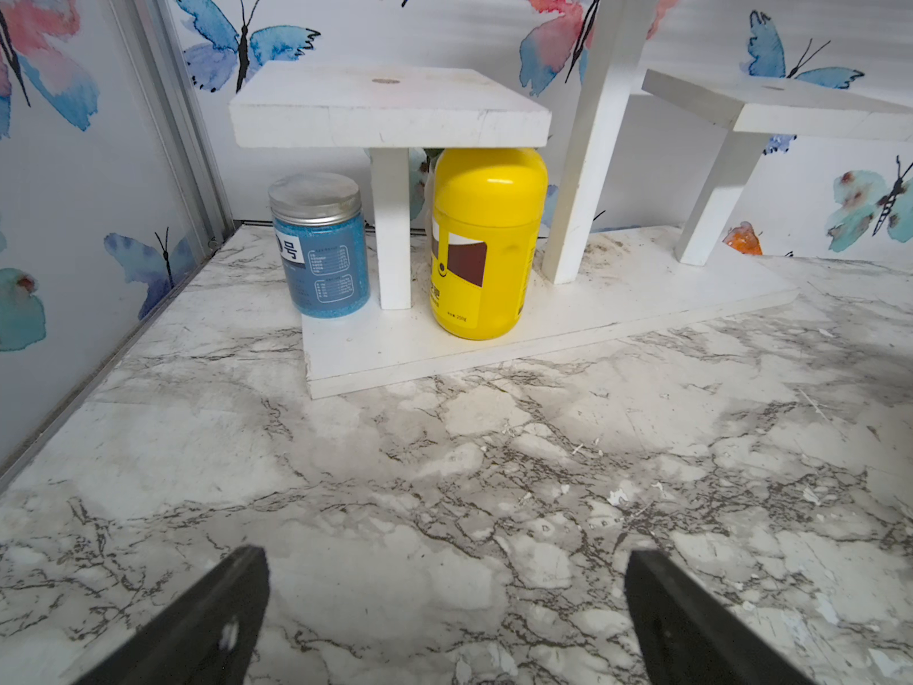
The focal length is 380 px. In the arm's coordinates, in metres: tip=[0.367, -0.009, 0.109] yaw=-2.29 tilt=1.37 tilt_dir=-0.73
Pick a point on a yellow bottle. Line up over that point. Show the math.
Yellow bottle: at (484, 244)
Spot straight below the gripper: (434, 683)
Offset right in the picture ~ 0.024 m
Offset up in the picture ~ 0.178 m
Picture right, in the arm's axes = (cos(yaw), sin(yaw)) = (cos(-2.29), sin(-2.29)) = (-0.659, -0.752)
Picture up, in the arm's axes = (-sin(yaw), cos(yaw)) = (0.752, -0.659)
Move = offset right * picture right + offset up * picture up = 0.024 * (-0.659, -0.752) + 0.178 * (0.752, -0.659) = (0.118, -0.135) m
Goal = tip + move = (0.367, -0.009) + (0.118, -0.135) = (0.485, -0.144) m
Distance to move = sqrt(0.118**2 + (-0.135)**2) = 0.179 m
Lined up to begin with (within 0.02 m)? 0.179 >= 0.02, so no
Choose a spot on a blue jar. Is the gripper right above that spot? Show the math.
Blue jar: at (319, 250)
Spot straight below the gripper: (434, 683)
Offset right in the picture ~ -0.084 m
Offset up in the picture ~ 0.201 m
Picture right, in the arm's axes = (cos(yaw), sin(yaw)) = (cos(-2.29), sin(-2.29)) = (-0.659, -0.752)
Picture up, in the arm's axes = (-sin(yaw), cos(yaw)) = (0.752, -0.659)
Move = offset right * picture right + offset up * picture up = -0.084 * (-0.659, -0.752) + 0.201 * (0.752, -0.659) = (0.207, -0.069) m
Goal = tip + move = (0.367, -0.009) + (0.207, -0.069) = (0.574, -0.078) m
Distance to move = sqrt(0.207**2 + (-0.069)**2) = 0.218 m
Lined up (within 0.02 m)? 0.218 >= 0.02, so no
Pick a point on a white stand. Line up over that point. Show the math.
White stand: at (390, 108)
Spot straight below the gripper: (434, 683)
Offset right in the picture ~ -0.029 m
Offset up in the picture ~ 0.157 m
Picture right, in the arm's axes = (cos(yaw), sin(yaw)) = (cos(-2.29), sin(-2.29)) = (-0.659, -0.752)
Picture up, in the arm's axes = (-sin(yaw), cos(yaw)) = (0.752, -0.659)
Move = offset right * picture right + offset up * picture up = -0.029 * (-0.659, -0.752) + 0.157 * (0.752, -0.659) = (0.137, -0.082) m
Goal = tip + move = (0.367, -0.009) + (0.137, -0.082) = (0.504, -0.091) m
Distance to move = sqrt(0.137**2 + (-0.082)**2) = 0.160 m
Lined up to begin with (within 0.02 m)? 0.160 >= 0.02, so no
